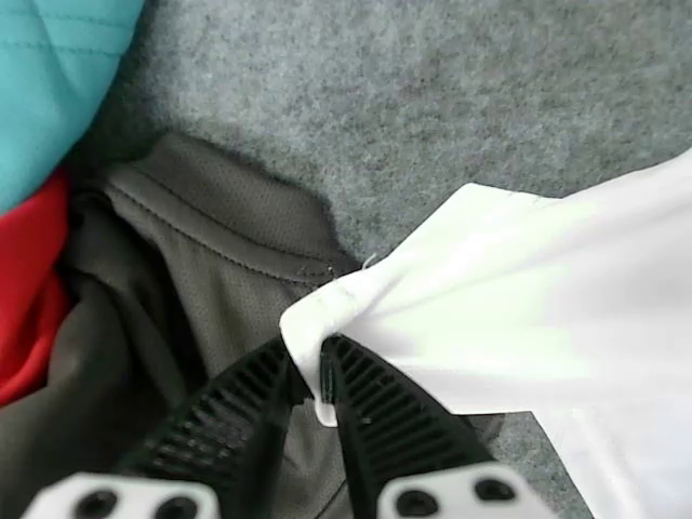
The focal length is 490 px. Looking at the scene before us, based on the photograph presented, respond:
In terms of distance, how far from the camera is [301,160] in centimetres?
14.4

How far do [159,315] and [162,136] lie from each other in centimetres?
5.2

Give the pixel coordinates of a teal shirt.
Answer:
[53,76]

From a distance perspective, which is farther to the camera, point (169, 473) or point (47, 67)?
point (47, 67)

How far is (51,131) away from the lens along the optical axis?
112 millimetres

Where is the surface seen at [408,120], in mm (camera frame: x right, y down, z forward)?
(21, -38, 138)

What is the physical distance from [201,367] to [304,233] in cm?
4.7

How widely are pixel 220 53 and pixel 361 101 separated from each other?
0.041 metres

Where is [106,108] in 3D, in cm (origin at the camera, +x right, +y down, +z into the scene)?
(-6.6, -4.3, 14.3)

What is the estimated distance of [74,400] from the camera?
10.8 centimetres

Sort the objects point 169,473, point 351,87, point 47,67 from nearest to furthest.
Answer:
point 169,473 → point 47,67 → point 351,87

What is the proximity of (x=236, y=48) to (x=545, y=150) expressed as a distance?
0.090 m

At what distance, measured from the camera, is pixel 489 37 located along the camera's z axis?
13.0 cm

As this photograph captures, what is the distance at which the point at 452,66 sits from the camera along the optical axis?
132 mm

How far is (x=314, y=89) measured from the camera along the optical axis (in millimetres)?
137

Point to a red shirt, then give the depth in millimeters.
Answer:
(27, 292), 112 millimeters

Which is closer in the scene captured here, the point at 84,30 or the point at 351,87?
the point at 84,30

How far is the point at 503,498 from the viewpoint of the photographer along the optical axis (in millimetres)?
75

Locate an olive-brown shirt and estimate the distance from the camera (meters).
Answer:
(195, 281), 0.129 meters

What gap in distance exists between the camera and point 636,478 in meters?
0.155
